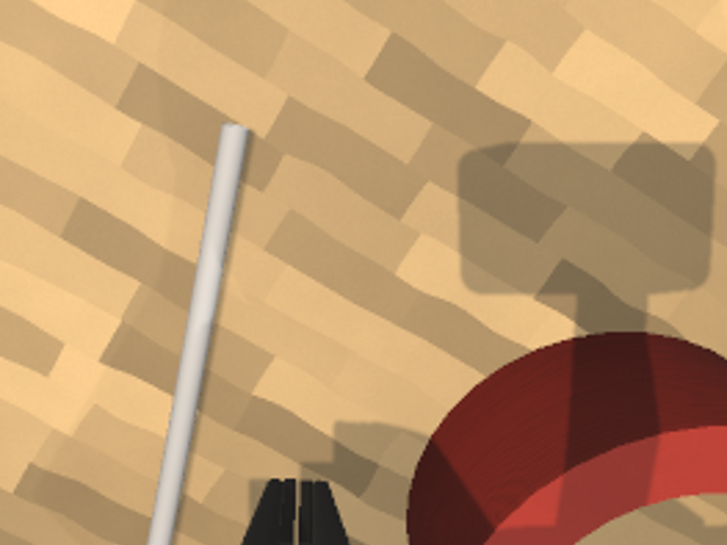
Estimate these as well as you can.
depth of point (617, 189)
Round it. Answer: 18 centimeters.
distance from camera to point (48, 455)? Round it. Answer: 19 centimeters.
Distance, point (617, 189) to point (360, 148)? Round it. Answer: 6 centimeters.
